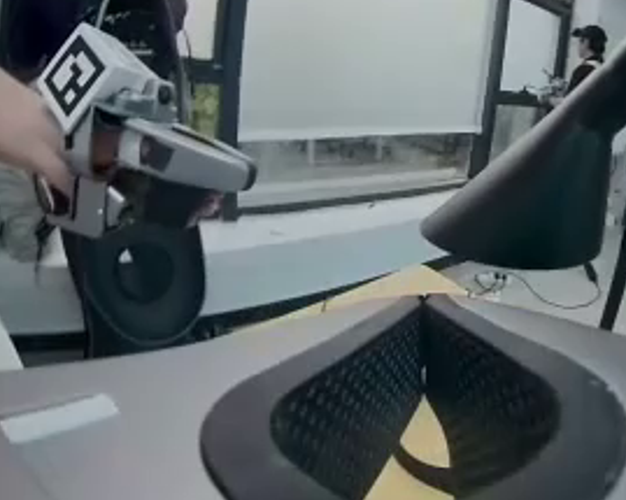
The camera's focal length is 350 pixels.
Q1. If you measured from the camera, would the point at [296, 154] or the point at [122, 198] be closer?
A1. The point at [122, 198].

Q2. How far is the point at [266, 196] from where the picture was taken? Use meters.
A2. 1.82 meters.

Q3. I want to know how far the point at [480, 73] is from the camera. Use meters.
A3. 1.92 meters.

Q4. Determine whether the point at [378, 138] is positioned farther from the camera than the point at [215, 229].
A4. Yes.

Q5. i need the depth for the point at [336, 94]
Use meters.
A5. 1.68 meters.

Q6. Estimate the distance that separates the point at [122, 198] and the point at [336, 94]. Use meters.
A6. 1.60 meters.

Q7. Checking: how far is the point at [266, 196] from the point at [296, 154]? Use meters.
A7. 0.26 meters.

